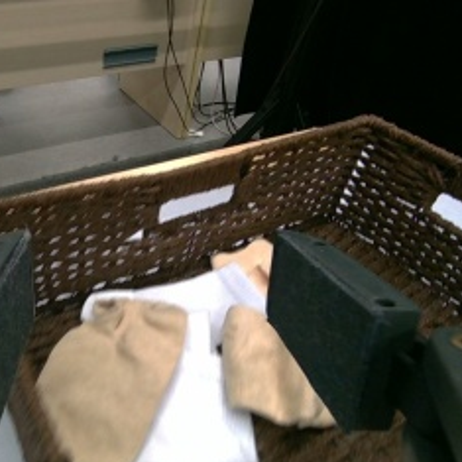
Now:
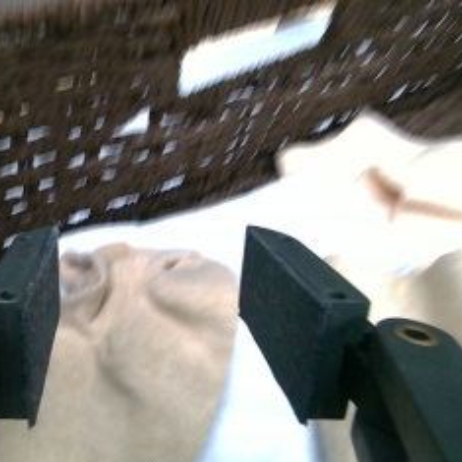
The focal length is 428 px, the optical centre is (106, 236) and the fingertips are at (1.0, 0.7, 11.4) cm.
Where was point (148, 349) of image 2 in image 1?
[143, 340]
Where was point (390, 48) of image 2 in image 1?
[266, 205]
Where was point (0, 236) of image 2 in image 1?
[57, 293]
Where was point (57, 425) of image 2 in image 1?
[97, 378]
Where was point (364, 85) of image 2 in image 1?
[256, 223]
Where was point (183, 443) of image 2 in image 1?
[160, 380]
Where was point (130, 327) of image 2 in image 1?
[134, 331]
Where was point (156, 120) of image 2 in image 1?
[146, 235]
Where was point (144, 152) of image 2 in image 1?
[139, 250]
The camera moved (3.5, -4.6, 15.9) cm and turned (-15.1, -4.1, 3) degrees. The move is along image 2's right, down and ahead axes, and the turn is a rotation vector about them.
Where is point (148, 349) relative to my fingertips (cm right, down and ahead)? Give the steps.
Match in image 1: (143, 340)
Lens distortion: small
With the camera's turn undone = (143, 340) rotated by (15.1, 4.1, -3) degrees = (175, 223)
Shift in y = 223 - 349 = -126 px
Pixels from centre = 223 - 236 = -13 px
Depth = (focal length * move down - pixels from centre * move ahead) / shift = (428 * (-4.6) - (-13) * 15.9) / (-126) = (-1968.8 - (-206.7)) / (-126) = -1762.1 / (-126) = 14.0 cm
Right of the camera = (x - centre x) * depth / focal length = (148 - 106) * 14.0 / 428 = 1.4 cm
Down from the camera = (y - centre y) * depth / focal length = (349 - 236) * 14.0 / 428 = 3.7 cm
From the fingertips = (right, down, depth) - fingertips = (1.4, 3.7, 14.0) - (1.0, 0.7, 11.4) = (0.4, 3.0, 2.6) cm
Is that point where the fingertips would close? no
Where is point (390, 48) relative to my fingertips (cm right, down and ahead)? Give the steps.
Match in image 1: (266, 205)
Lens distortion: small
With the camera's turn undone = (266, 205) rotated by (15.1, 4.1, -3) degrees = (308, 73)
Shift in x = 308 - 390 = -82 px
Pixels from centre = 308 - 106 = 202 px
Depth = (focal length * move right - pixels from centre * move ahead) / shift = (428 * 3.5 - 202 * 15.9) / (-82) = (1498 - 3211.8) / (-82) = -1713.8 / (-82) = 20.9 cm
Right of the camera ~ 14.0 cm
Down from the camera ~ -9.3 cm
From the fingertips = (right, down, depth) - fingertips = (14.0, -9.3, 20.9) - (1.0, 0.7, 11.4) = (13.0, -10.0, 9.5) cm
Is that point where the fingertips would close? no
